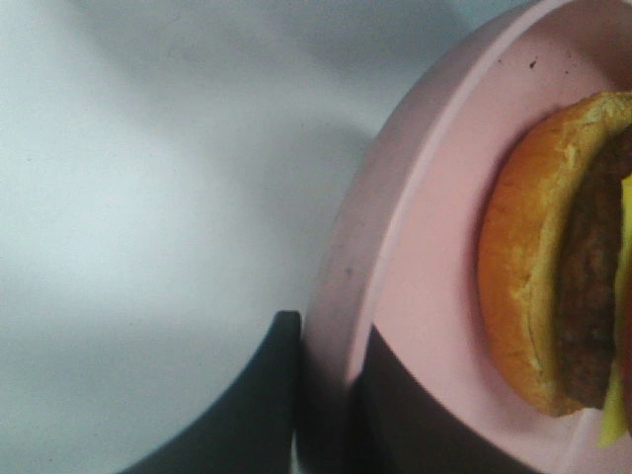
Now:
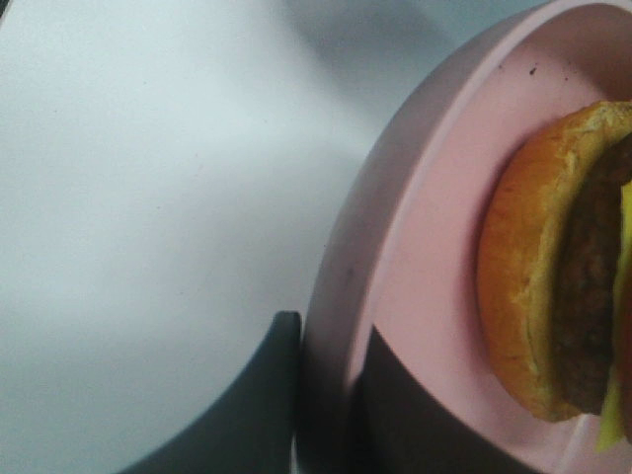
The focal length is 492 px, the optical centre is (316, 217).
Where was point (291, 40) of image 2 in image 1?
[72, 50]
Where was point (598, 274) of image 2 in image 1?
moved
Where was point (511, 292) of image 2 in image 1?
moved
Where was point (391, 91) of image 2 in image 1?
[255, 126]
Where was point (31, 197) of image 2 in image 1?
out of view
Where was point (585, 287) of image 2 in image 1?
moved
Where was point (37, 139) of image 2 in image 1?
out of view
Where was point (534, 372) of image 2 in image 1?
moved
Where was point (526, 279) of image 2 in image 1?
moved
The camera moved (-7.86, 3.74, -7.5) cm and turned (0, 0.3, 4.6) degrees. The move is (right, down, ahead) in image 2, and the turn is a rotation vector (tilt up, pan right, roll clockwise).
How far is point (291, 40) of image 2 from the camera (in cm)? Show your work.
Match in image 1: (72, 50)
Lens distortion: small
Corrected for the turn = (72, 50) rotated by (0, -0.3, -4.6) degrees = (56, 70)
Disparity in x = 56 − 291 = -235 px
Pixels from centre = 56 − 316 = -260 px
Depth = (focal length × move right − pixels from centre × move ahead) ÷ disparity = (492 × (-7.86) − (-260) × (-7.5)) ÷ (-235) = (-3867.12 − 1950) ÷ (-235) = -5817.12 ÷ (-235) = 24.8 cm
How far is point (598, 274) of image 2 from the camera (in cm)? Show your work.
Match in image 1: it moved, so can't triangulate
Depth ≈ 12.3 cm
